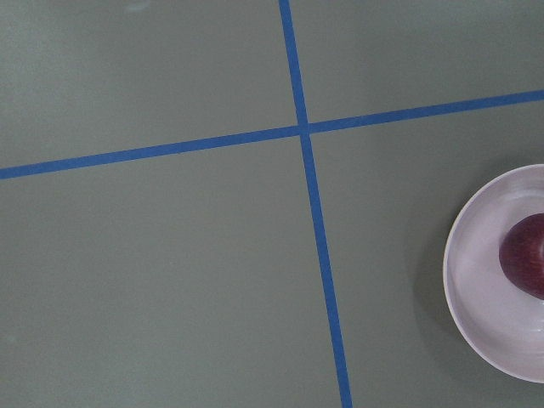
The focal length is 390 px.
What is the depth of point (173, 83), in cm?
38.3
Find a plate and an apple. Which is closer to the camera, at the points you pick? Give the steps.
Plate: at (499, 319), depth ≈ 37.5 cm
Apple: at (522, 246), depth ≈ 33.8 cm
Compare the depths: 33.8 < 37.5
Answer: apple
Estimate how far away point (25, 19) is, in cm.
38.2
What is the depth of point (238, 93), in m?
0.384
